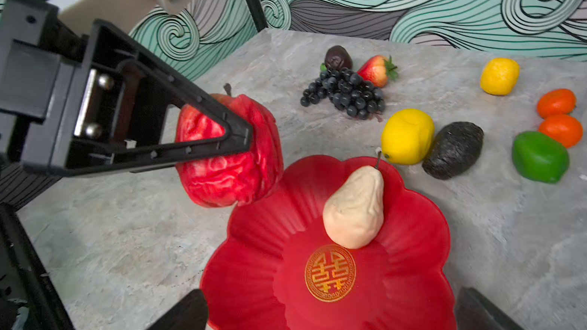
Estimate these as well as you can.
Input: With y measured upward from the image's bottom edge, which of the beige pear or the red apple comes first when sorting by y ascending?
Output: The beige pear
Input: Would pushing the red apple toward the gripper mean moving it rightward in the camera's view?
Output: Yes
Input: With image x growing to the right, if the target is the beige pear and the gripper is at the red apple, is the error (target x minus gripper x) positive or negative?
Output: Positive
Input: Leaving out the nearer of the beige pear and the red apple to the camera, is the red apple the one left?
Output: No
